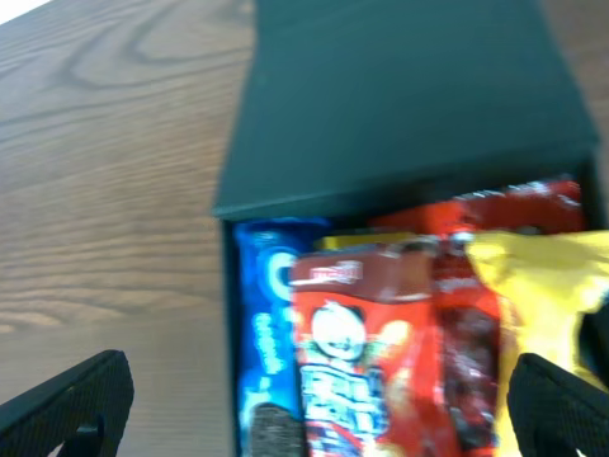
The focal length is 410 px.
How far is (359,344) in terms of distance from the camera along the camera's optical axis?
0.17 m

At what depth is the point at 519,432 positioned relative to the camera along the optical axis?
0.09 meters

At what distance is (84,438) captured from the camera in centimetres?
8.4

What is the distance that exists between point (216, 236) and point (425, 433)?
213mm

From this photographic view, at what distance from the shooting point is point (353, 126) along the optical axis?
23.6cm

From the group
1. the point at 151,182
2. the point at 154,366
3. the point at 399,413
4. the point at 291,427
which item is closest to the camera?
the point at 399,413

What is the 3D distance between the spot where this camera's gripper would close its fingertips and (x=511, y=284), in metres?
0.12

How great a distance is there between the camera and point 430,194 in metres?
0.22

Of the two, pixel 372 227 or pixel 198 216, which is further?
pixel 198 216

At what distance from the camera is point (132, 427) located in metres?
0.34

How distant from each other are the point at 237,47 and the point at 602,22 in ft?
0.87

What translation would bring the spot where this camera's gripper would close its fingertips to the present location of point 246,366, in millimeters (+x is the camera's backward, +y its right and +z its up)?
(-127, -33, -40)

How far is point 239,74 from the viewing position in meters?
0.35

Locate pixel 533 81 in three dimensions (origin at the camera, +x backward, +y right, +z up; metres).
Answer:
(-0.204, 0.116, 0.075)

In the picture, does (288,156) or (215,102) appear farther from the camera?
(215,102)

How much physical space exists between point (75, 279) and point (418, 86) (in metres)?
0.34

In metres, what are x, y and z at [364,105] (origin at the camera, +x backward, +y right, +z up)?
(-0.242, 0.036, 0.072)

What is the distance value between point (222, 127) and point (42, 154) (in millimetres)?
213

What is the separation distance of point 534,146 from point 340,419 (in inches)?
5.93

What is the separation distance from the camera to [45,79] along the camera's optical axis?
43.9cm

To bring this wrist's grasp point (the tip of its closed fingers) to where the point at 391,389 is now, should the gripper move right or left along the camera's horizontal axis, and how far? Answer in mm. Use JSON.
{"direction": "right", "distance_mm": 37}

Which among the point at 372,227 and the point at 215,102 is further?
the point at 215,102

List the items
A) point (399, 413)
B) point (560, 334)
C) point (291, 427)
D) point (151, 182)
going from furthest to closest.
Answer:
point (151, 182) → point (291, 427) → point (399, 413) → point (560, 334)

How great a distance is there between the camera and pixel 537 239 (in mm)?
182

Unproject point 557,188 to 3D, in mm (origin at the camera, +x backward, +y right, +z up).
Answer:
(-205, 129, 20)

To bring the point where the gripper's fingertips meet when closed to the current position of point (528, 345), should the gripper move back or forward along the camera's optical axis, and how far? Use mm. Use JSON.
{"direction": "forward", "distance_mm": 67}

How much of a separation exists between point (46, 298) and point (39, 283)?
1.7 centimetres
